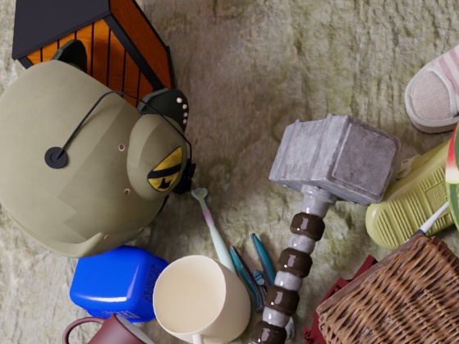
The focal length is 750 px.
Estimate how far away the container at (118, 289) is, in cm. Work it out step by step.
Endpoints: (76, 265), (167, 265)
True size ≈ 11.8 cm
Size in the image = 167 − 76 = 91 px
Distance from the camera = focal length × true size / size in the image = 750 × 11.8 / 91 = 97.3 cm
